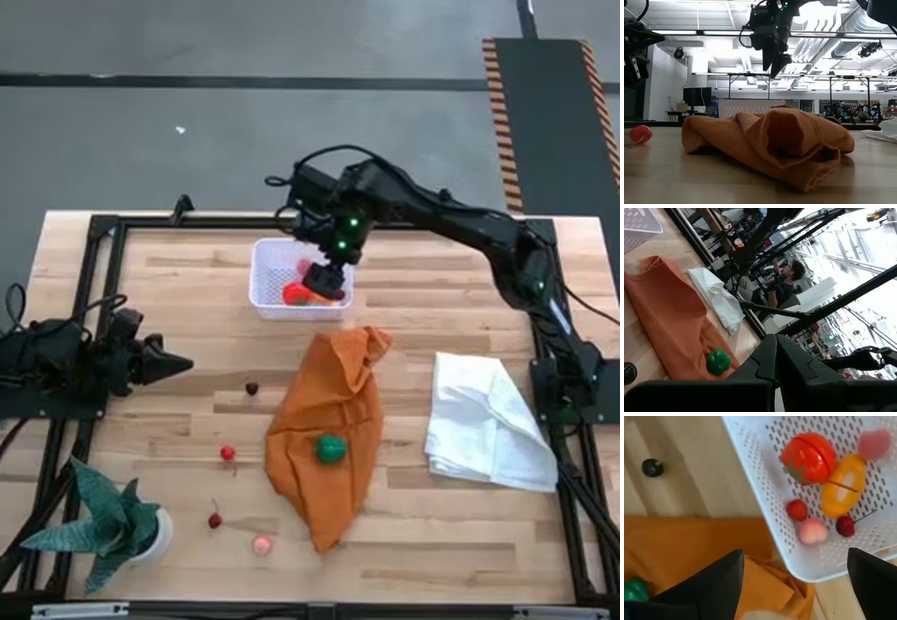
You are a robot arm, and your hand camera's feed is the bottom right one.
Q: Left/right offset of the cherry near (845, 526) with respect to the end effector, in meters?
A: 0.064 right
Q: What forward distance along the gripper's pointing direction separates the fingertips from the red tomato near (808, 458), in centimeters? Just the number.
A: 11.7
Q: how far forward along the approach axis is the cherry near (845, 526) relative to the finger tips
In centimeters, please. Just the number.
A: 12.8
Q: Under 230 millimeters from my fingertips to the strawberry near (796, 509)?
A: yes
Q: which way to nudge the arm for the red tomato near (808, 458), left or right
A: right
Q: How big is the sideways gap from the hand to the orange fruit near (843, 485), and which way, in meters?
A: 0.055 right
